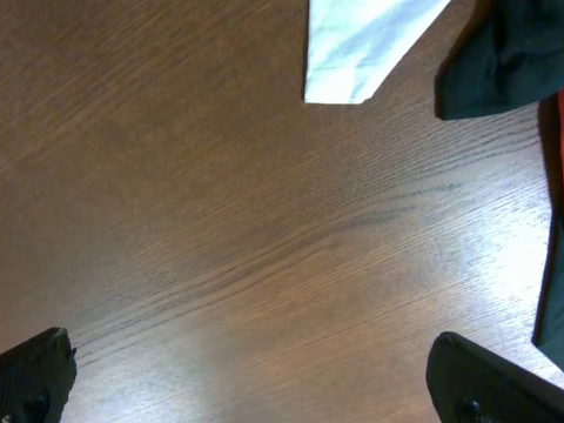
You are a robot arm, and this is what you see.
Estimate the distance from the camera to the surface at (316,356). In mm, please. No need to be exact. Just the number.
335
Depth of the surface at (329,268) from the viewer? In mm, please. No need to be exact. Just the number.
305
What distance is there between the surface at (272,328) and the surface at (248,381)? In mm, please. No need to be exact. Just the number.
63
